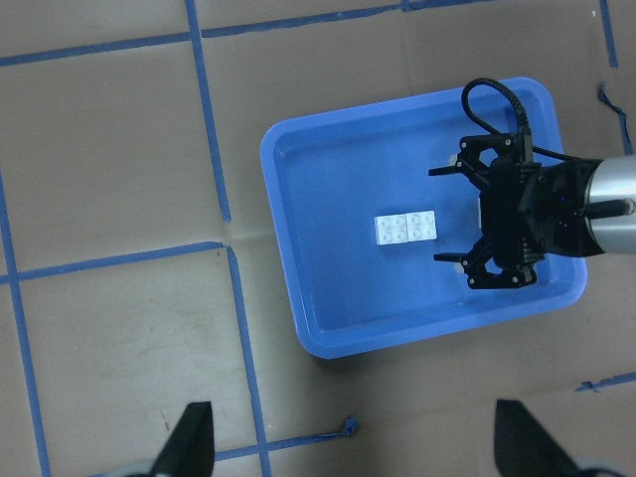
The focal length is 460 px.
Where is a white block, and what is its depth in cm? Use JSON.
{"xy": [390, 226], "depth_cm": 51.3}
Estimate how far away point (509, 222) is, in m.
0.37
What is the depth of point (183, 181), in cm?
51.8
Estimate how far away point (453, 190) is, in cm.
53.5
